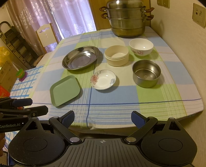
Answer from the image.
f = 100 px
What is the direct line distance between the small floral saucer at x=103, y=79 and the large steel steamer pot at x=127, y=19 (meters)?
About 0.424 m, straight-line.

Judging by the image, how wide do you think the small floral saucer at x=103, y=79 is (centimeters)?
Best guess: 10.6 cm.

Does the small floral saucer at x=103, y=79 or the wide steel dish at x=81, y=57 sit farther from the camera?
The wide steel dish is further away.

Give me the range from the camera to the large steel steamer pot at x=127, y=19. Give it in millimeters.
It's 467 mm away.

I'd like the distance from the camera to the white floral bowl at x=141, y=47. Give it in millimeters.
The depth is 451 mm.

